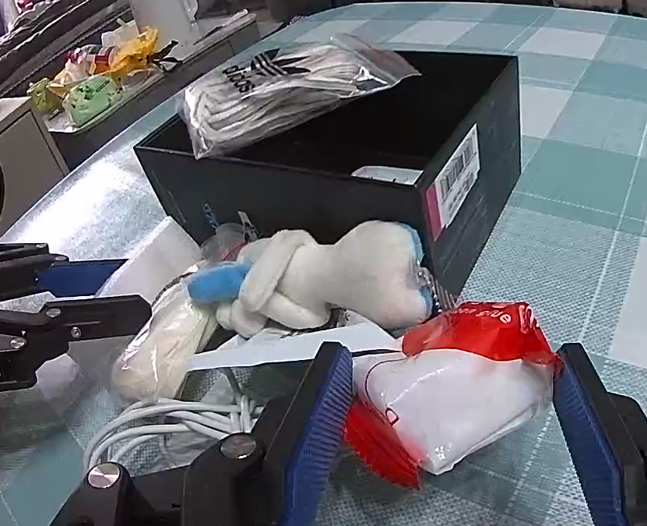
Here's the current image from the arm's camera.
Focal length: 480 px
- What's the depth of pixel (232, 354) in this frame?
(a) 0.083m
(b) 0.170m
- (b)
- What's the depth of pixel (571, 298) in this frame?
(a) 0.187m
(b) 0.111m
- (a)
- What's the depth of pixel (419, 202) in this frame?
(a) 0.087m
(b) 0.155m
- (b)
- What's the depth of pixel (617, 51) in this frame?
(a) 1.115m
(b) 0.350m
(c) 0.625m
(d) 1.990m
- (b)
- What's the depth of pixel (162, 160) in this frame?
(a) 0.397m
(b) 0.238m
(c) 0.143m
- (b)
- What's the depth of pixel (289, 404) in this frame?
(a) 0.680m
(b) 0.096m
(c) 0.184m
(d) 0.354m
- (b)
